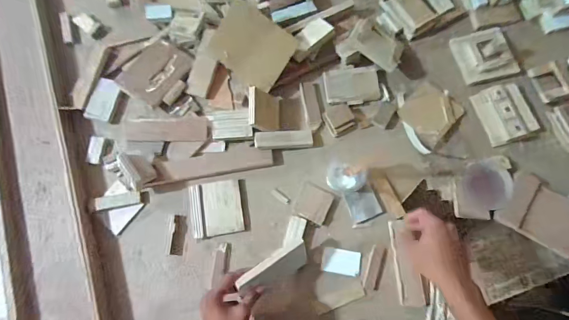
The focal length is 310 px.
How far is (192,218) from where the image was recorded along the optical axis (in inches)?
24.96

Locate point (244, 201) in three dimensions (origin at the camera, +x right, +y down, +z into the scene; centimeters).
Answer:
(-8.3, 8.6, 64.5)

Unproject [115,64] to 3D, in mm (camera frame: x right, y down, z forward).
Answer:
(-395, -222, 724)

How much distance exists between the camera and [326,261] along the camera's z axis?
0.616 m

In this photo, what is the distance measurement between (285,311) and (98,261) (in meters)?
0.378

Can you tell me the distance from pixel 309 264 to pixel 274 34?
1.575 ft

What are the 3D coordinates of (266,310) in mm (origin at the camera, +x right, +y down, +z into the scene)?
(-35, 300, 619)

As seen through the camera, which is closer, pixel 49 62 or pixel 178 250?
pixel 178 250

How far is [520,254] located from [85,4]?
1.120 meters

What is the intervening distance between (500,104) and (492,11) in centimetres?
24.4

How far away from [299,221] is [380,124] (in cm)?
28.1

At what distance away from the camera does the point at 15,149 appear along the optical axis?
2.215ft

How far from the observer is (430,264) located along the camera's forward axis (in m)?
0.478

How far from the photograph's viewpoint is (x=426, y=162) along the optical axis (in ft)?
2.210

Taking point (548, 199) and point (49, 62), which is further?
point (49, 62)

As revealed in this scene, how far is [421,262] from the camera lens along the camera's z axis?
19.41 inches

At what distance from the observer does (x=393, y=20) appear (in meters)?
0.746

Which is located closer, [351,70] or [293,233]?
[293,233]

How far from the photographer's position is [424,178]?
0.662m

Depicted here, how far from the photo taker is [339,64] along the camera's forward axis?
71.6cm

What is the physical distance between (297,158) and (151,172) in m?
0.302
